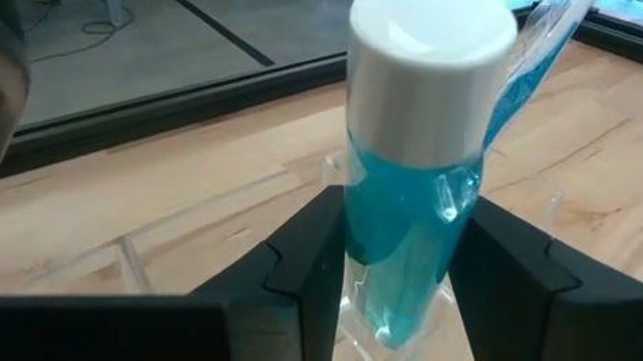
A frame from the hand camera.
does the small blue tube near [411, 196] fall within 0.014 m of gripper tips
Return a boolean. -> False
